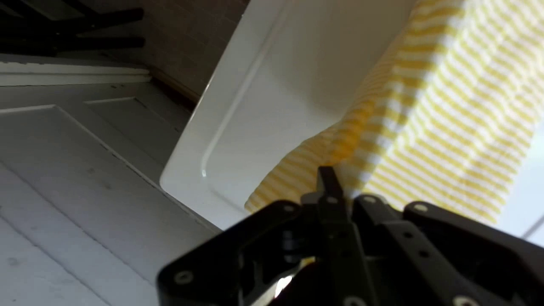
Input: Please report the distance between the lens and pixel (34, 192).
Options: 30.6 cm | 58.7 cm | 16.0 cm | 112.4 cm
Output: 58.7 cm
Input: Please report the distance between the lens and pixel (290, 94).
Options: 17.6 cm | 32.2 cm
Output: 32.2 cm
Input: Please report the distance between the lens and pixel (350, 168).
Options: 29.1 cm | 15.9 cm
Output: 15.9 cm
Input: Please report the distance between the lens and pixel (364, 290).
Options: 7.2 cm | 11.5 cm | 4.5 cm | 2.9 cm
Output: 7.2 cm
Input: Please report the distance between the lens and pixel (165, 117).
Options: 106.7 cm | 214.7 cm | 432.0 cm
Output: 106.7 cm
Input: Please report the distance between the lens and pixel (93, 283).
Options: 52.7 cm | 25.0 cm
Output: 52.7 cm
Input: What's the length of the vector from pixel (111, 105) to pixel (350, 168)?
Options: 63.8 cm | 95.5 cm | 142.9 cm
Output: 95.5 cm
